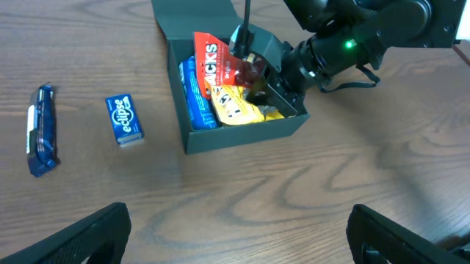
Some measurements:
**Question:** In an unmirrored copy of the camera image, which side of the blue packet @ (41, 118) would the blue Eclipse gum pack @ (123, 116) appear on: left or right?
**Answer:** right

**Question:** Suppose a robot drags the blue packet @ (41, 118) a little to the left. Relative to the image, is that away from the centre or toward the centre?
**Answer:** away from the centre

